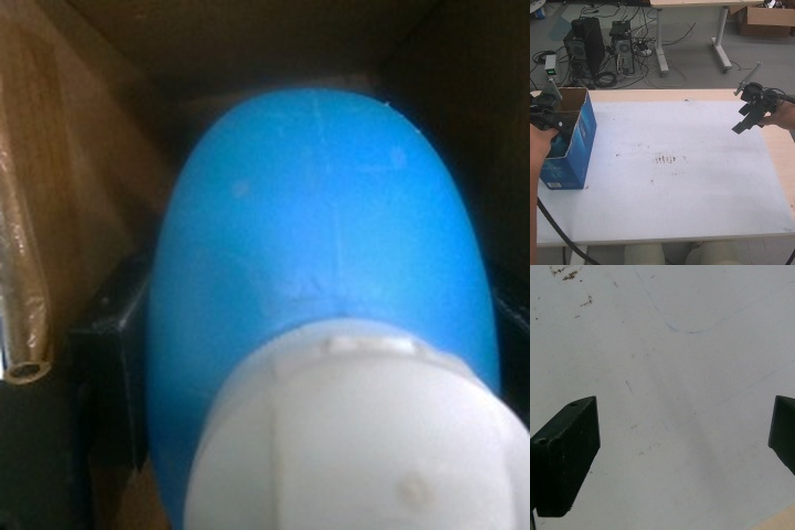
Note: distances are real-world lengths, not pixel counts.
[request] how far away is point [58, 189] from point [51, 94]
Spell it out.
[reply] one inch
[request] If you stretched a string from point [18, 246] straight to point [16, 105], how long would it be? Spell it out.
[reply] one inch
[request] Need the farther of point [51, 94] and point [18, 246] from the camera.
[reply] point [51, 94]
